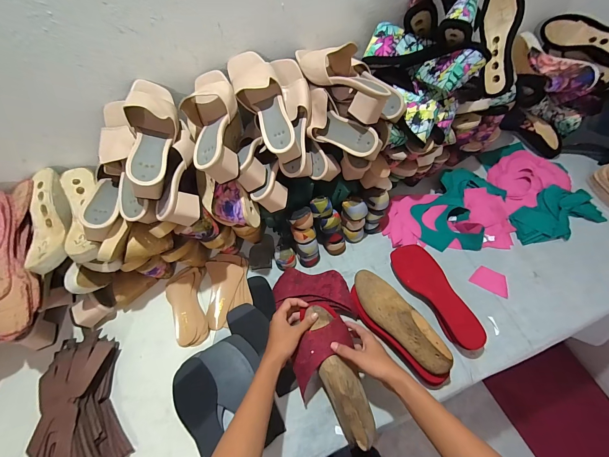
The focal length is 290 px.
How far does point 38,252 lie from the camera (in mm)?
561

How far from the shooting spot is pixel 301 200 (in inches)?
26.44

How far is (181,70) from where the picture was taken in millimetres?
570

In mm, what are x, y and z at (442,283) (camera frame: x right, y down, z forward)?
(299, 119, 629)

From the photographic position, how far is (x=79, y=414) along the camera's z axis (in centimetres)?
52.2

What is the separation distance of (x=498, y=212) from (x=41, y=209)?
1.035 m

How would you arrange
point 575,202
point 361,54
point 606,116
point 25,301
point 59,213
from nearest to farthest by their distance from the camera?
point 25,301 → point 59,213 → point 361,54 → point 575,202 → point 606,116

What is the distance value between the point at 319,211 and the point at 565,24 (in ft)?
2.698

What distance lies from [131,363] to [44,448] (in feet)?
0.551

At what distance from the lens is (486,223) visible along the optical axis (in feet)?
2.335

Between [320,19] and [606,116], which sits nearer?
[320,19]

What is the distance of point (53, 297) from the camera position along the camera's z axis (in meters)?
0.649

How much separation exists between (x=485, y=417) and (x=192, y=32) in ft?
5.088

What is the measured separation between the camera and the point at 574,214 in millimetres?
721

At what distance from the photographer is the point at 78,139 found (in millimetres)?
621

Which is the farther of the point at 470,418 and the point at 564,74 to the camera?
the point at 470,418

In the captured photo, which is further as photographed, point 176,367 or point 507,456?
point 507,456

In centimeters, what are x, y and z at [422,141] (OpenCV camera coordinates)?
(24.7, -18.2, 60.8)

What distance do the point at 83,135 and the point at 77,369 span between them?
471mm

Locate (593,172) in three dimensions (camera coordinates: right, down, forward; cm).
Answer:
(75.0, -14.4, 75.5)

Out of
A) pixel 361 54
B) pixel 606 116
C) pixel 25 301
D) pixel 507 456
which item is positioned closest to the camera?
pixel 25 301

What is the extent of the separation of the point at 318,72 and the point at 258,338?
0.550 metres

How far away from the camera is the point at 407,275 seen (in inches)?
25.71
